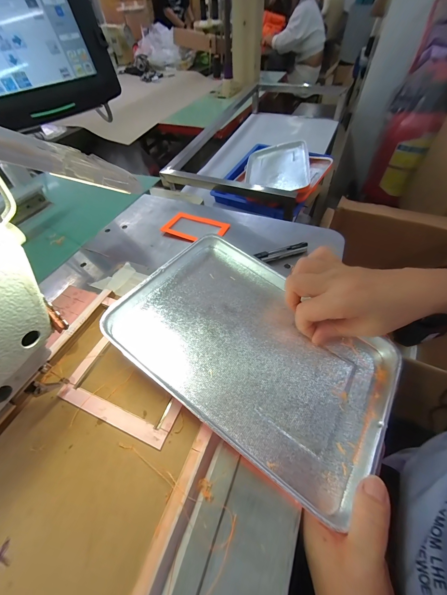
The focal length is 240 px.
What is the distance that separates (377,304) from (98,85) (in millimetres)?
434

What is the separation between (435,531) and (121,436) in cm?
27.4

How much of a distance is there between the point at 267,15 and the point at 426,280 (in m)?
2.209

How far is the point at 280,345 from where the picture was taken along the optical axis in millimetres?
252

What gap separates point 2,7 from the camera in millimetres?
238

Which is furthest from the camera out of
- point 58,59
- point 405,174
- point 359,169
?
point 359,169

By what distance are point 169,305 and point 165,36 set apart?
2.249 meters

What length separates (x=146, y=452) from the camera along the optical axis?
205 mm

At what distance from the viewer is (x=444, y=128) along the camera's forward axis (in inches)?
38.21

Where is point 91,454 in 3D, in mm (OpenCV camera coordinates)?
(-115, 138, 206)

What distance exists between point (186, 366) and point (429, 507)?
24.4cm

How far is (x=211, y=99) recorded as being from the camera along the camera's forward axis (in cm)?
125.0

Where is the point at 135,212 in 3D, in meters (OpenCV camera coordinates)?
(-0.167, -0.161, 0.450)

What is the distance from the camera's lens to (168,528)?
16.5 centimetres

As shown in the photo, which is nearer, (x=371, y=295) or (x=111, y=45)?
(x=371, y=295)

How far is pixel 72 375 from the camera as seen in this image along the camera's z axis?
250 millimetres

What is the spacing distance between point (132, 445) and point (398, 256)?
91.4 centimetres

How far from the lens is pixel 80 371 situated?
0.254 meters

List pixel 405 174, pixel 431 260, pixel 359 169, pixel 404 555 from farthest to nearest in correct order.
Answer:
pixel 359 169 > pixel 405 174 > pixel 431 260 > pixel 404 555

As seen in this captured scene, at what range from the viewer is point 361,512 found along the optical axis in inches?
6.21

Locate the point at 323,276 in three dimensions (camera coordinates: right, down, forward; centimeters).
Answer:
(10.0, -2.1, 23.6)

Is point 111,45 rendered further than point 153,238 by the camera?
Yes

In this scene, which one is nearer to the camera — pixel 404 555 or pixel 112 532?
pixel 112 532
